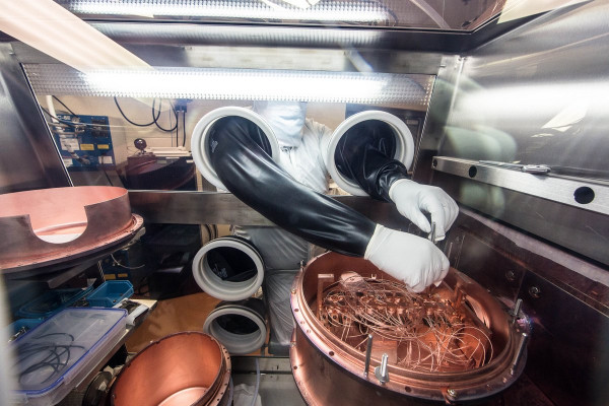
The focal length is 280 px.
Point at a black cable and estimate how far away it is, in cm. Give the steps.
Position in the image: (48, 357)
Endpoints: (19, 373), (80, 345)
Size in pixels = sqrt((80 - 19)**2 + (373 - 345)**2) = 67 px
Real size ~ 14.1 cm
Depth = focal length * real size / size in pixels = 280 * 14.1 / 67 = 58.9 cm
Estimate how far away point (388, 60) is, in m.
0.708
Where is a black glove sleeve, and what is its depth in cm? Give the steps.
Position in the image: (283, 190)
Endpoints: (210, 135), (362, 253)
Size in pixels = sqrt((362 - 210)**2 + (253 - 135)**2) = 192 px
Real size ~ 39.3 cm
Depth = focal length * real size / size in pixels = 280 * 39.3 / 192 = 57.3 cm
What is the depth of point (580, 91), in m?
0.476
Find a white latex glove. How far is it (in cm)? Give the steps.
Position in the image: (407, 258)
Endpoints: (369, 241), (446, 275)
Size in pixels = sqrt((446 - 369)**2 + (275 - 241)**2) = 84 px
Real size ~ 16.4 cm
Depth = focal length * real size / size in pixels = 280 * 16.4 / 84 = 54.7 cm
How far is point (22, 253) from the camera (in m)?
0.518
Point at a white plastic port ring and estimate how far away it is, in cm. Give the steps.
Position in the image: (355, 120)
Endpoints: (326, 166), (406, 126)
Size in pixels = sqrt((406 - 326)**2 + (166 - 126)**2) = 89 px
Real size ~ 23.2 cm
Depth = focal length * real size / size in pixels = 280 * 23.2 / 89 = 73.0 cm
